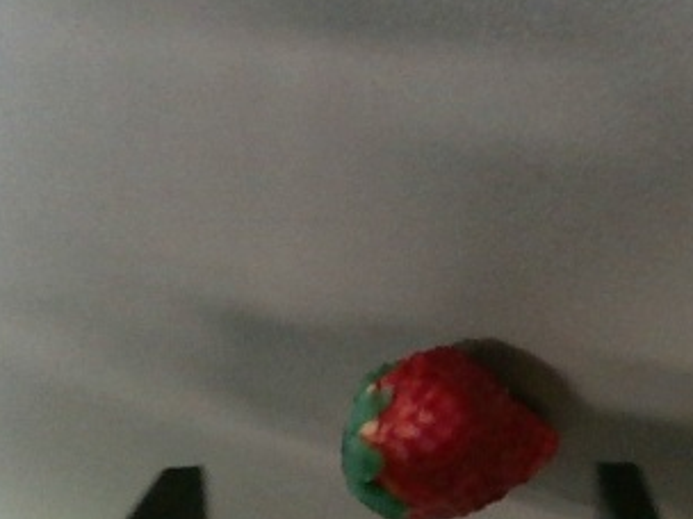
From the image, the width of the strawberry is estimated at 31 mm.
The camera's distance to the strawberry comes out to 146 mm.
